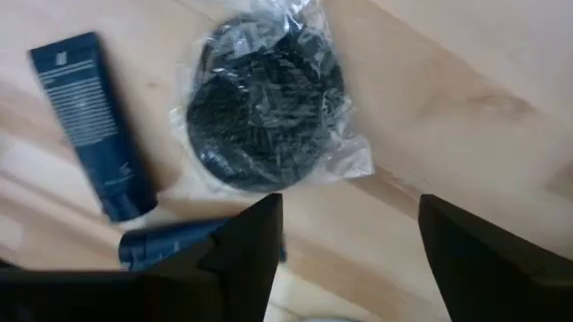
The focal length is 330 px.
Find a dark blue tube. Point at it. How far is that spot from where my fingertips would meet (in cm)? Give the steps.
Where the fingertips would meet: pixel (352, 206), depth ≈ 10.9 cm
Dark blue tube: pixel (69, 63), depth ≈ 16.6 cm
Ahead = object depth − fingertip depth = 16.6 − 10.9 = 5.7 cm
Right of the fingertips ≈ -14.0 cm
Down from the fingertips ≈ -6.3 cm
Distance = √(ahead² + right² + down²) = √(5.7² + (-14.0)² + (-6.3)²) = 16.4 cm
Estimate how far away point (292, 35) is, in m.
0.148
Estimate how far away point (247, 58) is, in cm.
15.3
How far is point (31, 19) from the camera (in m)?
0.164
